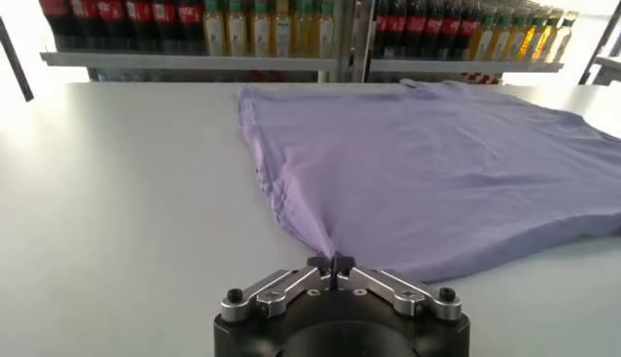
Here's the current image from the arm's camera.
Depth estimate for the point at [362, 37], please. Use a full sentence.
=> The point at [362, 37] sits 98.0 centimetres from the camera.
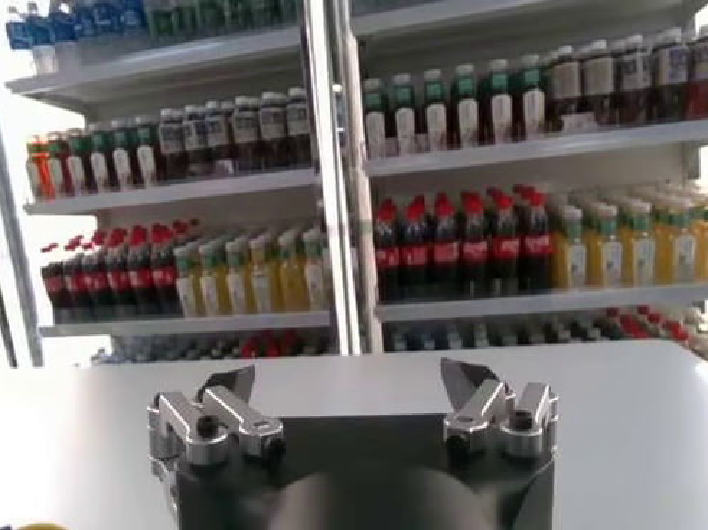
Depth estimate for the point at [499, 270], please. Use a full sentence.
=> The point at [499, 270] sits 115.2 centimetres from the camera.
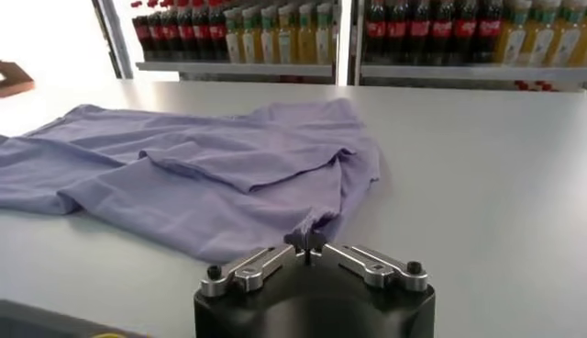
Depth estimate for the point at [494, 71], please. Use a full sentence.
=> The point at [494, 71] sits 99.3 centimetres from the camera.
